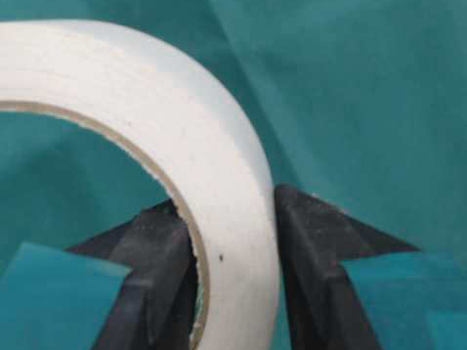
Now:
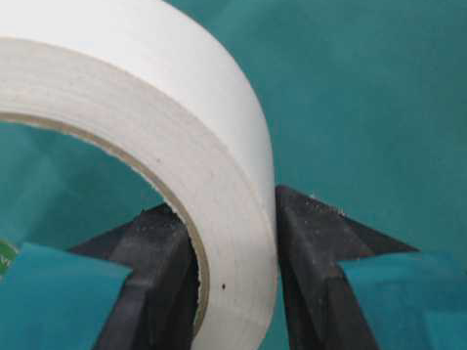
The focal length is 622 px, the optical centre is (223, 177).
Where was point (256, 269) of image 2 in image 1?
moved
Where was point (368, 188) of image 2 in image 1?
[455, 216]
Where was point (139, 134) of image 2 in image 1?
moved
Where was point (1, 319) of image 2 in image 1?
on the gripper
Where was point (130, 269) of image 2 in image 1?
on the gripper
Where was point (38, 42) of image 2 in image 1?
moved
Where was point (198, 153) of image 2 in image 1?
moved
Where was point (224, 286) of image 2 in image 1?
moved
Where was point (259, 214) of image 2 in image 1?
moved
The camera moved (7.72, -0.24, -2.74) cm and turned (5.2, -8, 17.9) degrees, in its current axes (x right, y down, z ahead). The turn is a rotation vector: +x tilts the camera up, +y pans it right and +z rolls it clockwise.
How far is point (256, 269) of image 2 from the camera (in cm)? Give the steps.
In image 1: it moved, so can't triangulate
Depth by eye: about 12.4 cm
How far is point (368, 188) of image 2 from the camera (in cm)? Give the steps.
In image 1: (455, 216)
Lens distortion: small
Corrected for the turn = (455, 216) rotated by (-5.2, 8, -17.9) degrees = (570, 184)
Disparity in x = 570 - 368 = 202 px
Pixels from centre = 570 - 223 = 347 px
Depth = (focal length * move right - pixels from centre * move ahead) / disparity = (622 * 7.72 - 347 * (-2.74)) / 202 = (4801.84 - (-950.78)) / 202 = 5752.62 / 202 = 28.5 cm
